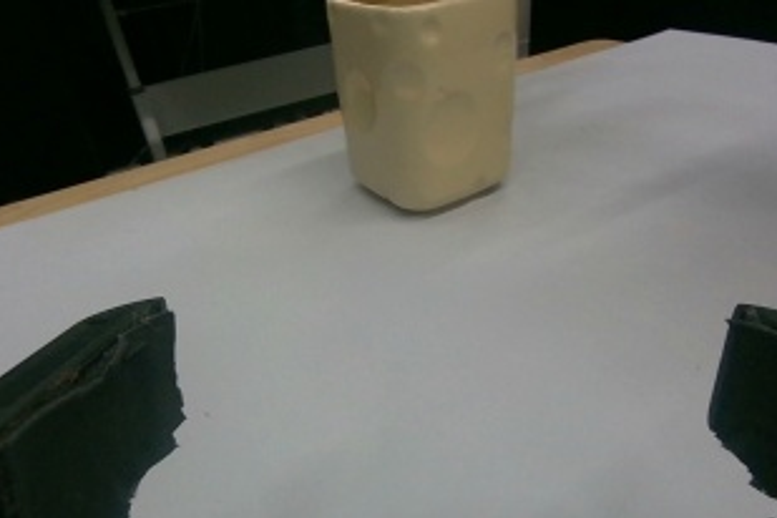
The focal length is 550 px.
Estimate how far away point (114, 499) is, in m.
0.072
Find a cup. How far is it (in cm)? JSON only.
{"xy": [423, 51], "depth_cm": 26.2}
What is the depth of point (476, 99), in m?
0.289
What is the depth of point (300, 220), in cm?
33.2
